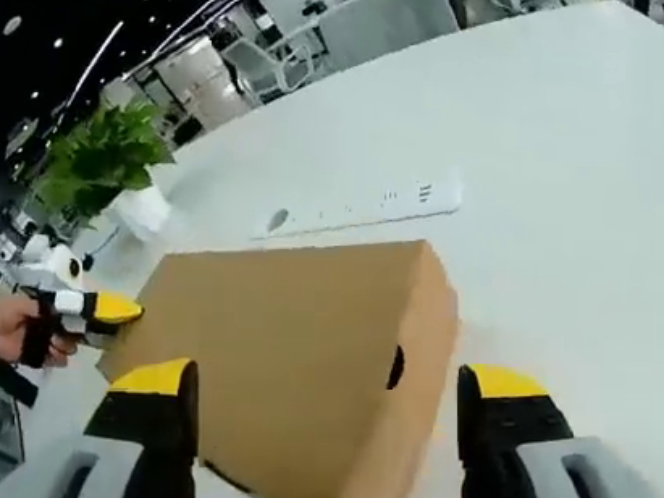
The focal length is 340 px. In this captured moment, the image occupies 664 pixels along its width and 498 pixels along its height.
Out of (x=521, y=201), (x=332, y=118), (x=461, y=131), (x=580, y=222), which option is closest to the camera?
(x=580, y=222)

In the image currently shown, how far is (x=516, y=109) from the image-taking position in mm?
228

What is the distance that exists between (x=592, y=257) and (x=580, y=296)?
0.89 inches

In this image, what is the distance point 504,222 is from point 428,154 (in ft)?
0.359

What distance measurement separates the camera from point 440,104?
0.302 meters

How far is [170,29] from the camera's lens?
3.879 metres

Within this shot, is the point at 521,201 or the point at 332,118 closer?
the point at 521,201

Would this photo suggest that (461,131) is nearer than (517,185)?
No

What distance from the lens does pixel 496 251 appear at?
197 millimetres

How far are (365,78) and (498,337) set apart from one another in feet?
1.350

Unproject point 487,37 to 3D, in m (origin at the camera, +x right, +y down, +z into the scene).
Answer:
(0.173, -0.221, 0.288)

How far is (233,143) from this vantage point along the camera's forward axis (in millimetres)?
873

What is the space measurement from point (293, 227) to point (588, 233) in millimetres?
314

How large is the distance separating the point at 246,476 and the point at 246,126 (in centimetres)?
87.9

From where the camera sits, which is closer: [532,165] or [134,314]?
[532,165]

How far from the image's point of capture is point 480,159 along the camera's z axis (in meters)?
0.238

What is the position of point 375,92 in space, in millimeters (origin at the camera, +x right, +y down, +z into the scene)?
(59, -202, 410)

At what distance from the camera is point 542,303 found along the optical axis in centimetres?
16.1

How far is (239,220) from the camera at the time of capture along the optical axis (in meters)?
0.542

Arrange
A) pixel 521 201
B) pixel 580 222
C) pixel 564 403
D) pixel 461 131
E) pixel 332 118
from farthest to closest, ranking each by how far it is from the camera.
pixel 332 118
pixel 461 131
pixel 521 201
pixel 580 222
pixel 564 403

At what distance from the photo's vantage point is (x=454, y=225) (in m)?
0.232

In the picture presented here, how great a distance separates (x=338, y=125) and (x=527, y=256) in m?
0.333

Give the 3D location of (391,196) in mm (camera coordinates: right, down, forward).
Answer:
(53, -46, 297)
